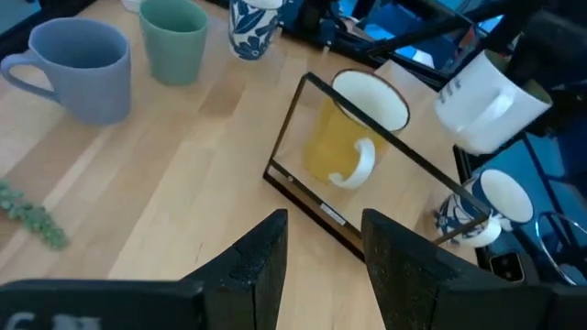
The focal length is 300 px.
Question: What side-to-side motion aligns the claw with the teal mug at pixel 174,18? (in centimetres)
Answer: left: 19

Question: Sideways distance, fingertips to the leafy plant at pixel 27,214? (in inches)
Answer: left: 11

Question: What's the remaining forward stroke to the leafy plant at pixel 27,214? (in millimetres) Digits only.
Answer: 158

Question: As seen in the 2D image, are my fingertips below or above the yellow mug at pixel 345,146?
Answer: below

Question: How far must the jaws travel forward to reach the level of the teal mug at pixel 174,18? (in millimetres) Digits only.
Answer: 379

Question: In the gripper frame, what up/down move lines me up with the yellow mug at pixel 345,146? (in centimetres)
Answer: down: 3

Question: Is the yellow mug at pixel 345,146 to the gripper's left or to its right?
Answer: right

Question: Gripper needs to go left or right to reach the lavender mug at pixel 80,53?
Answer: left

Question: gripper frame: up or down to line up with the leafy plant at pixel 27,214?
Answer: down

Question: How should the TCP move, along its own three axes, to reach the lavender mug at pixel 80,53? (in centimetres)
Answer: left: 27, then up: 6, then forward: 27

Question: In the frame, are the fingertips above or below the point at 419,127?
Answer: below

